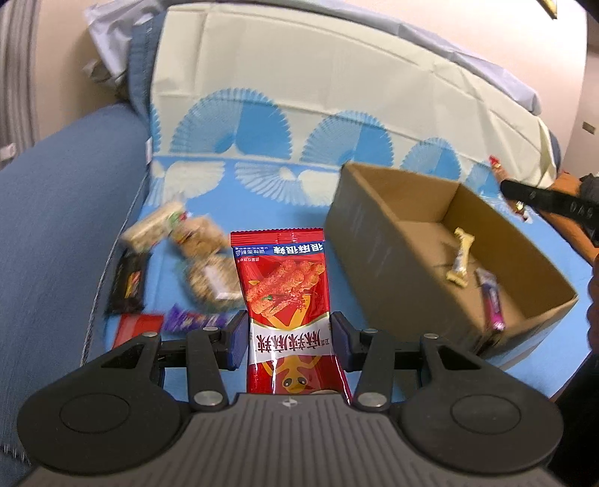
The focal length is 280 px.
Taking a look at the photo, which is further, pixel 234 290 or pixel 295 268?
pixel 234 290

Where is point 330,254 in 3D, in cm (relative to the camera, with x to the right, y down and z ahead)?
(6.2, 0.6, 44.5)

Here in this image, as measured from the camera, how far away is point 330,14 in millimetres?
501

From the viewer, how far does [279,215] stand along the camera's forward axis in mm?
512

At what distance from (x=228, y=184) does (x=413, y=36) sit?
68.8 cm

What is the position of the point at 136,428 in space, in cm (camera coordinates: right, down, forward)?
(-3.3, 3.8, 4.3)

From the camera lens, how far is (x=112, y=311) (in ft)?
0.884

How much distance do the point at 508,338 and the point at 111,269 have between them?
0.431 metres

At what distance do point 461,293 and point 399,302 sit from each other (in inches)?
6.97

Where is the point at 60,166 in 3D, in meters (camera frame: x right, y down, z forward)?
(-0.260, -0.094, 0.219)

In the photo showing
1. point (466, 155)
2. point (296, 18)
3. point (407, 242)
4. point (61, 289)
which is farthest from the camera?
point (466, 155)

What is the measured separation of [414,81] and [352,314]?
2.224ft

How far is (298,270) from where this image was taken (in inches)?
6.66

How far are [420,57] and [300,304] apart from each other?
820mm

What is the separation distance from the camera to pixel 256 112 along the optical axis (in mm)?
566

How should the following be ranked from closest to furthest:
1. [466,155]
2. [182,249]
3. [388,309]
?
[388,309], [182,249], [466,155]

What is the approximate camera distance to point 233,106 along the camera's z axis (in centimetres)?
54.7

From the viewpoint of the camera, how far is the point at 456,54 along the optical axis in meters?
0.626

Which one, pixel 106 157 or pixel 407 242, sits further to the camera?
pixel 106 157

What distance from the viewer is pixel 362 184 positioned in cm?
35.8

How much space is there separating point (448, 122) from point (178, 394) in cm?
93.7

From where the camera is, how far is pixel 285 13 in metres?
0.477

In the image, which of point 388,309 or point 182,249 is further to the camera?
point 182,249
